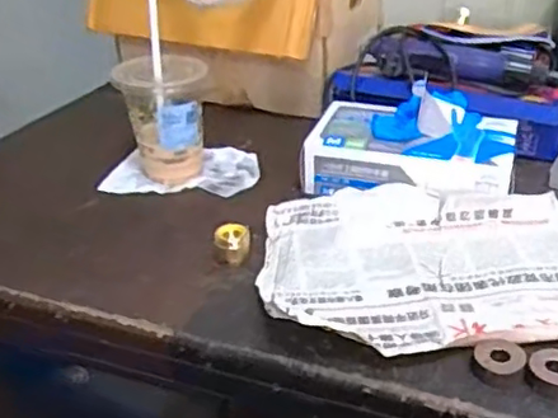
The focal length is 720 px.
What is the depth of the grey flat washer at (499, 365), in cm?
55.9
